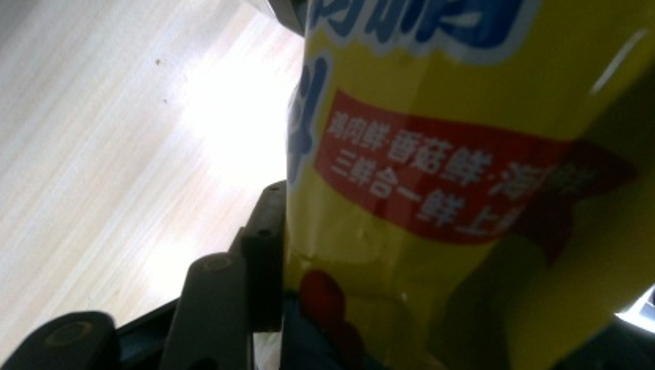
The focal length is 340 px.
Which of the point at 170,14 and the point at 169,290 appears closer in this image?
the point at 170,14

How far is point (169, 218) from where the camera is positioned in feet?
0.926

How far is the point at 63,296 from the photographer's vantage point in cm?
23.8

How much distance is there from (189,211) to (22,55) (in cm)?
17.7

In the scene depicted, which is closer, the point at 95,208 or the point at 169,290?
the point at 95,208

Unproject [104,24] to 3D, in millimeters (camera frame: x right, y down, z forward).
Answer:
(-101, -73, 153)

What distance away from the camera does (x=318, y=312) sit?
0.066 meters

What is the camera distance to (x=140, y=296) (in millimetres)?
306

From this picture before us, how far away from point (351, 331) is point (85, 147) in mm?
187

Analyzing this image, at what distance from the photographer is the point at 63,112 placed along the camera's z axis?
16.1 centimetres

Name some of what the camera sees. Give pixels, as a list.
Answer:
- bag [466, 153]

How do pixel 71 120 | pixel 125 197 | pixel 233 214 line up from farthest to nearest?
1. pixel 233 214
2. pixel 125 197
3. pixel 71 120

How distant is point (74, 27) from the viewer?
143 mm

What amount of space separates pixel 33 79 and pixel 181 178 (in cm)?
13.5

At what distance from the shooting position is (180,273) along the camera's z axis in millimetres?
321

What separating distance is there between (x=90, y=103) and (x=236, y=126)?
0.126m

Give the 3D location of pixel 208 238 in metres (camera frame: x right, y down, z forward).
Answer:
(-0.111, 0.050, 0.318)

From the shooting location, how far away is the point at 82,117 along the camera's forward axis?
6.72 inches
